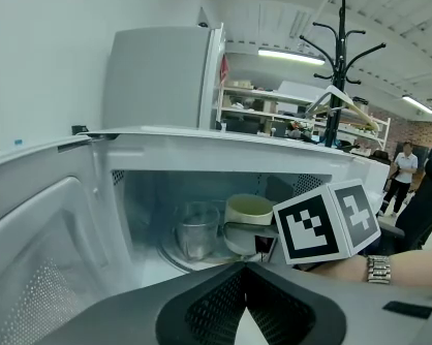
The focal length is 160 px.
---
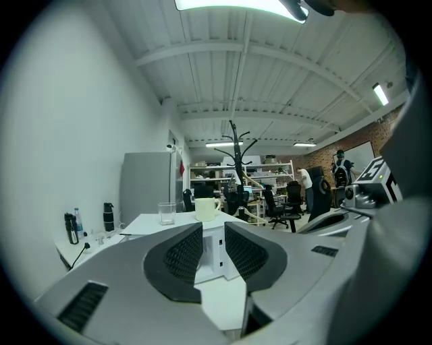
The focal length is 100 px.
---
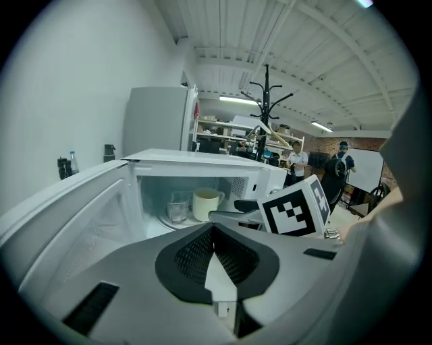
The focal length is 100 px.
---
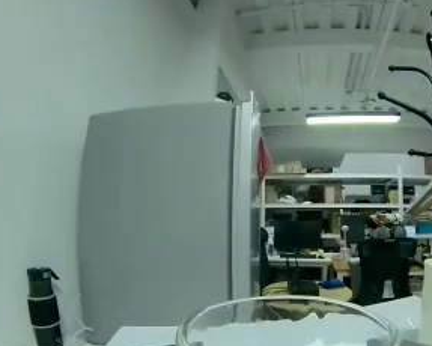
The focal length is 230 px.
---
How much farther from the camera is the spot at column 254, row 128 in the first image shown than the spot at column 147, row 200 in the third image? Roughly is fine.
2.5 metres
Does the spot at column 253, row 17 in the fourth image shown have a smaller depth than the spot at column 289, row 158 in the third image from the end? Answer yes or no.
yes
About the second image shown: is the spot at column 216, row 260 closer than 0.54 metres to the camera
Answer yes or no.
yes
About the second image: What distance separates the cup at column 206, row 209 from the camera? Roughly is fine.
0.4 metres
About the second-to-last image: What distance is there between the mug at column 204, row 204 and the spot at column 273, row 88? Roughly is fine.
3.4 metres
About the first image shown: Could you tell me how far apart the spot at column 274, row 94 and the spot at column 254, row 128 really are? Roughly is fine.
0.9 metres
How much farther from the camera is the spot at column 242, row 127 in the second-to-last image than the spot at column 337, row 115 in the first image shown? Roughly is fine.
2.7 metres
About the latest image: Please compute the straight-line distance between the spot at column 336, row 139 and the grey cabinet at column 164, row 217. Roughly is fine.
3.4 metres
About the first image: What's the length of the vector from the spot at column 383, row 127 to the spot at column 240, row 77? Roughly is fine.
3.8 metres
